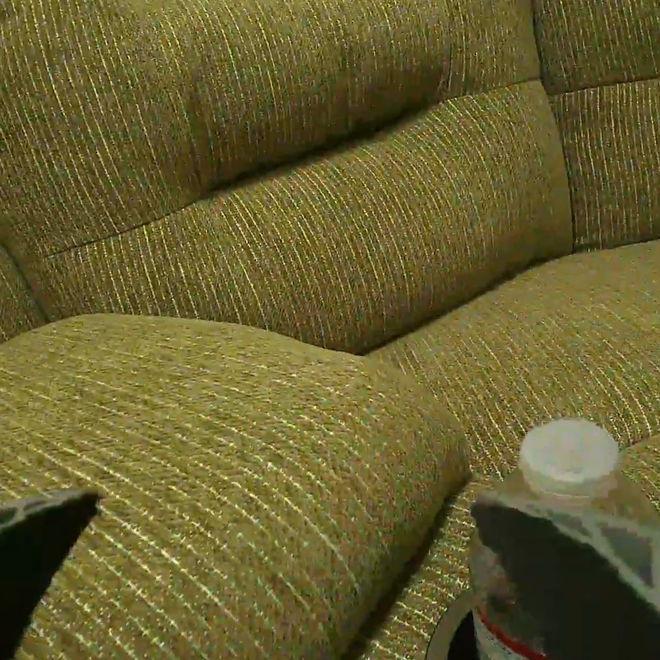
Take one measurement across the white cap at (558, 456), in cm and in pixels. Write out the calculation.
Physical size ≈ 2.6 cm
Edge pixels: (519, 453), (619, 461)
Apparent size = √((619 − 519)² + (461 − 453)²) = 100 px
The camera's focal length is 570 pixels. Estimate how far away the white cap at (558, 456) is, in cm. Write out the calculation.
Distance from the camera = focal length × physical size / apparent size = 570 × 2.6 / 100 = 14.8 cm
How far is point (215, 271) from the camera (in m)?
0.53
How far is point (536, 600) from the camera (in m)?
0.09
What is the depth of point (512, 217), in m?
0.64
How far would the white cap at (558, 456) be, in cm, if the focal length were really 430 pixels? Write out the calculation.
Distance from the camera = focal length × physical size / apparent size = 430 × 2.6 / 100 = 11.2 cm
